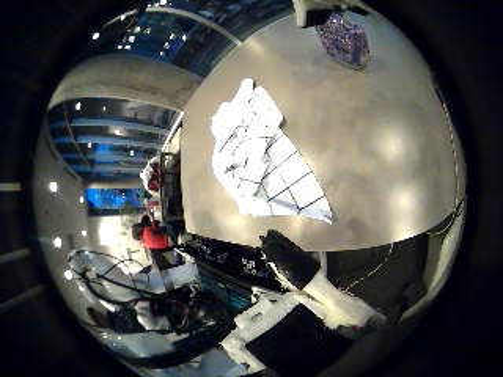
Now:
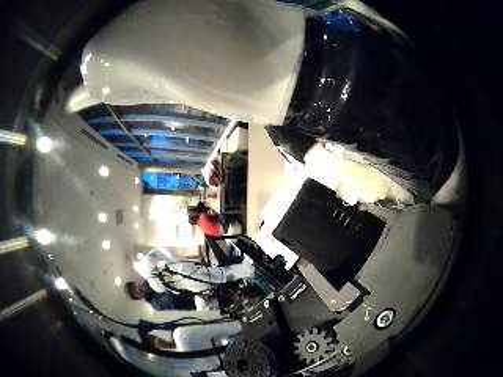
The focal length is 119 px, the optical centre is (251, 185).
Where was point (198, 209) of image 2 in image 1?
[143, 224]
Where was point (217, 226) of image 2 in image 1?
[164, 239]
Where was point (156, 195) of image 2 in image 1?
[101, 216]
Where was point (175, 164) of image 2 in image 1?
[117, 177]
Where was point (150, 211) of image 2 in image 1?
[98, 235]
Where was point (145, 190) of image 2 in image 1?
[90, 212]
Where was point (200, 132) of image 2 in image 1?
[145, 139]
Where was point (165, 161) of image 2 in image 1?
[108, 174]
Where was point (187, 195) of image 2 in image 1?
[133, 213]
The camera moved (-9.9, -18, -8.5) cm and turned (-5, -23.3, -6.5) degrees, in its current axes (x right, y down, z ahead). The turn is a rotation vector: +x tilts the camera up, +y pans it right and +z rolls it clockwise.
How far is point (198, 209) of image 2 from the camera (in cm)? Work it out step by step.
Same point in image 1: (143, 224)
Lens distortion: too large to triangulate
Depth by eye ≈ 277.0 cm
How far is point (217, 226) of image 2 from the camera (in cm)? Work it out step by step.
Same point in image 1: (164, 239)
Lens distortion: too large to triangulate
Depth by eye ≈ 208.8 cm
